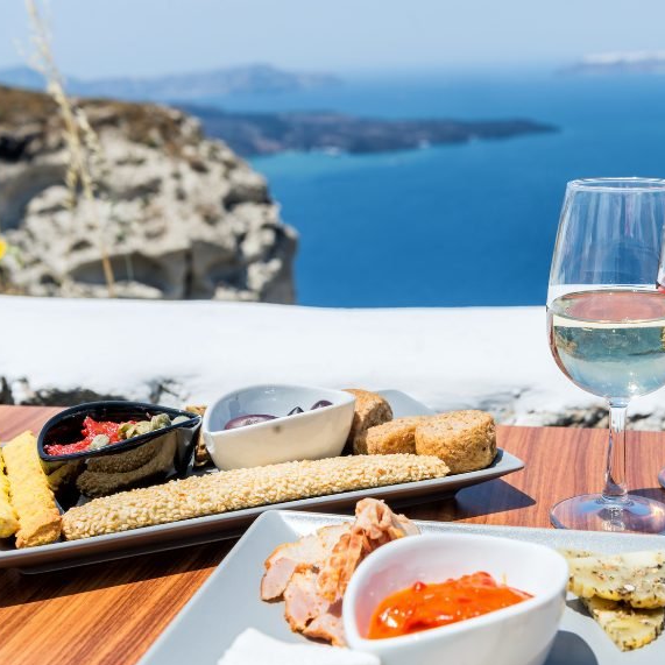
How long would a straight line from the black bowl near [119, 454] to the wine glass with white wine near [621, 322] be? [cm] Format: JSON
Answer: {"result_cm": 23.2}
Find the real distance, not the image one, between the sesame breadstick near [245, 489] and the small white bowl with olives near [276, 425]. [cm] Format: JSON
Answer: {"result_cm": 4.5}
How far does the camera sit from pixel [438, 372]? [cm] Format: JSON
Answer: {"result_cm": 94.8}
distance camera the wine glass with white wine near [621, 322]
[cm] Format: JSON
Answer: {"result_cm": 64.3}
